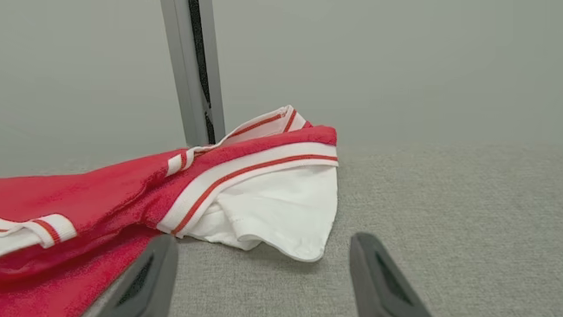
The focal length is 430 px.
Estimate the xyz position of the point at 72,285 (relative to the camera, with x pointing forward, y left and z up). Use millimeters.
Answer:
(219, 114, -69)

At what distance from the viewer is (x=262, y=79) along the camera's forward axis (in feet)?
2.151

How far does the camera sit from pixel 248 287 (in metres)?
0.220

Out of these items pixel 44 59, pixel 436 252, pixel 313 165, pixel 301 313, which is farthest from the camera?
pixel 44 59

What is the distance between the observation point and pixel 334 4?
0.613 meters

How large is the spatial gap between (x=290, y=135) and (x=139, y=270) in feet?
0.817

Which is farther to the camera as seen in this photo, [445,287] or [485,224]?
[485,224]

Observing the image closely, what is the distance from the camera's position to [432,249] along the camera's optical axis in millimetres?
252

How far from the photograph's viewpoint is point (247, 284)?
0.730 ft

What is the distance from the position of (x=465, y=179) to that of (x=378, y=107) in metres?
0.359

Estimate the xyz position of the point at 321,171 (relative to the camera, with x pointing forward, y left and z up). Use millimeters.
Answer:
(313, -28, -10)

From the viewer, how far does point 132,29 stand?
608 mm

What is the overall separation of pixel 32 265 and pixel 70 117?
1.606 feet

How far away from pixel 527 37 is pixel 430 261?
20.85 inches

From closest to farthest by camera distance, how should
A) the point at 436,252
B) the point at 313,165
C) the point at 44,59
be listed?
the point at 436,252 → the point at 313,165 → the point at 44,59

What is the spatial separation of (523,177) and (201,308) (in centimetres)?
26.9

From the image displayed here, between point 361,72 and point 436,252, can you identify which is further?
point 361,72

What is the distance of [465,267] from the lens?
0.783ft

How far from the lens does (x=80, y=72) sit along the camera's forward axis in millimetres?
627

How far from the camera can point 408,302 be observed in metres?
0.084

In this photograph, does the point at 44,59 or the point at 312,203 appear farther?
the point at 44,59

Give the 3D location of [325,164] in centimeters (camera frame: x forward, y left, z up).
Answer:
(31.5, -3.1, -0.4)

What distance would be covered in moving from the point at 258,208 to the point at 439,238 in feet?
0.369
